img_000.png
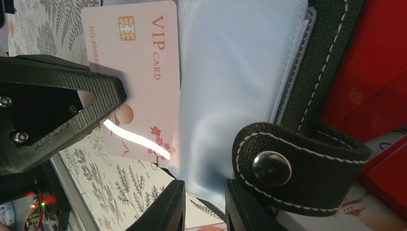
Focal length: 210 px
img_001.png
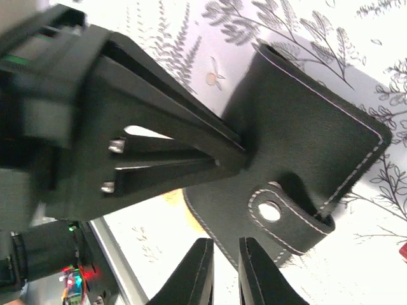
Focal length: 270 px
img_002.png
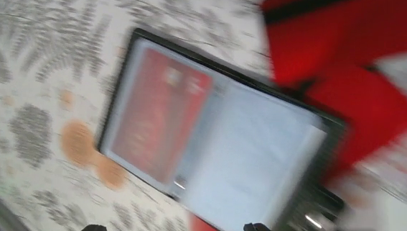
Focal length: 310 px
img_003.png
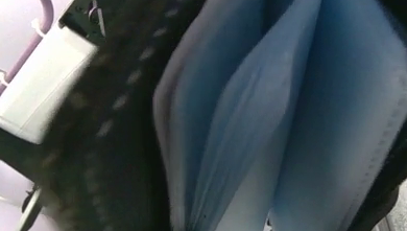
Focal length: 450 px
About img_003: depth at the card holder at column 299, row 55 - 0.073 meters
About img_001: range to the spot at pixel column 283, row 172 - 0.127 meters
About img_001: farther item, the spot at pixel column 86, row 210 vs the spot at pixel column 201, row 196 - The spot at pixel column 201, row 196
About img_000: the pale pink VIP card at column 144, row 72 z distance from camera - 0.110 meters
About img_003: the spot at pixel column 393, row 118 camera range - 0.061 meters
